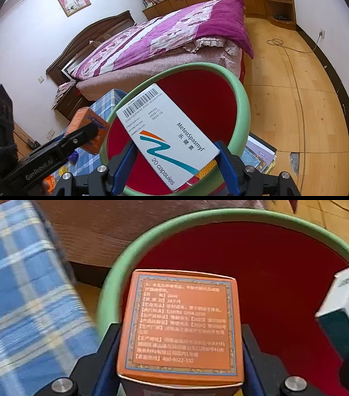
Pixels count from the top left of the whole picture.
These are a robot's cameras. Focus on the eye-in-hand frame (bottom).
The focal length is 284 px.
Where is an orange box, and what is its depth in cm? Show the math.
Position in the image: (179, 336)
Endpoints: (120, 341), (242, 343)
Size in the image = √((242 - 120)² + (343 - 341)²) = 122 px
Actual size ≈ 4.4 cm
Distance from the camera = focal length × actual size / size in the image = 284 × 4.4 / 122 = 10.2 cm
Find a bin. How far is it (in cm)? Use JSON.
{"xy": [246, 215], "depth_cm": 28.4}
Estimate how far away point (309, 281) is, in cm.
29.2
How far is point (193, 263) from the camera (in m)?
0.296
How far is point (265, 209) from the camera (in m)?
0.584
